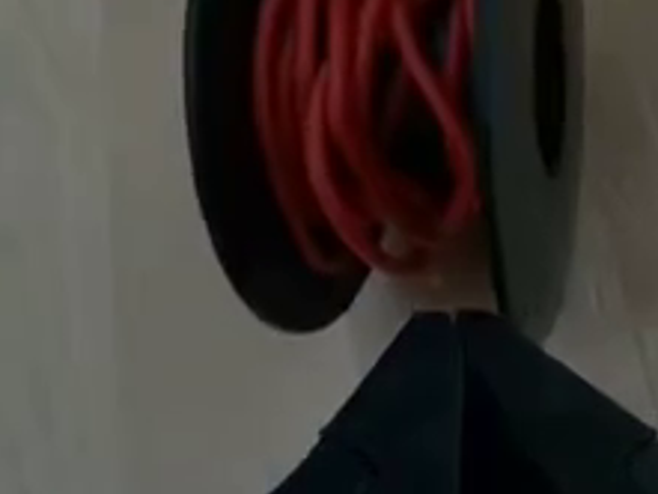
* **dist point (120, 239) to point (84, 99) (inches):** 1.3
* **measured depth of point (245, 278) (inches):** 4.6
* **farther one between point (203, 87) and point (120, 239):** point (120, 239)
* **camera-nearest of point (84, 99) and point (492, 126):** point (492, 126)
